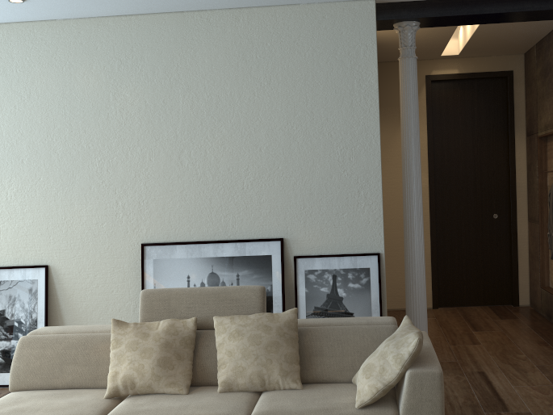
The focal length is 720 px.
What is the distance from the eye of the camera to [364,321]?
4.36 m

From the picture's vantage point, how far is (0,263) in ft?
20.2

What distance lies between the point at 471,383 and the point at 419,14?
3012 mm

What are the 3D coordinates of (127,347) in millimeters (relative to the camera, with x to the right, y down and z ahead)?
(-873, 821, 4208)

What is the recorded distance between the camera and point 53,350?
442cm

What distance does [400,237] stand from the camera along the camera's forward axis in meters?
8.61

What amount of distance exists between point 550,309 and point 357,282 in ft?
9.55

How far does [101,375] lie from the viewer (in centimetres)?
431

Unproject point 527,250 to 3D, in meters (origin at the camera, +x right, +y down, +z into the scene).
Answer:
(3.01, 0.52, 8.43)

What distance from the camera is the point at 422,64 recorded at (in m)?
8.52

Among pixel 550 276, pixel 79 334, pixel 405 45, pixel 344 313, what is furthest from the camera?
pixel 550 276

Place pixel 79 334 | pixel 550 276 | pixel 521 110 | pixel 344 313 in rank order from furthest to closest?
pixel 521 110, pixel 550 276, pixel 344 313, pixel 79 334

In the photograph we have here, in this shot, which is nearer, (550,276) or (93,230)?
(93,230)

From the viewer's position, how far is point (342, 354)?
13.7 feet

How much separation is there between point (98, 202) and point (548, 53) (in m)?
4.69

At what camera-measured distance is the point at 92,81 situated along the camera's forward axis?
600 cm

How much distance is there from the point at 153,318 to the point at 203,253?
150cm

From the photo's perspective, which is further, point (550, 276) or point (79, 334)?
point (550, 276)

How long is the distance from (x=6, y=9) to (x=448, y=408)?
4.42 m

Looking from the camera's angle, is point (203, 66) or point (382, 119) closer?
point (203, 66)

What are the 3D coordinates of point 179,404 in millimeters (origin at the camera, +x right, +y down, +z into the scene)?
(-525, 1071, 3871)

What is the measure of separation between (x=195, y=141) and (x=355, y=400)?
2862 mm

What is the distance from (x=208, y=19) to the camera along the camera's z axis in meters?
5.87
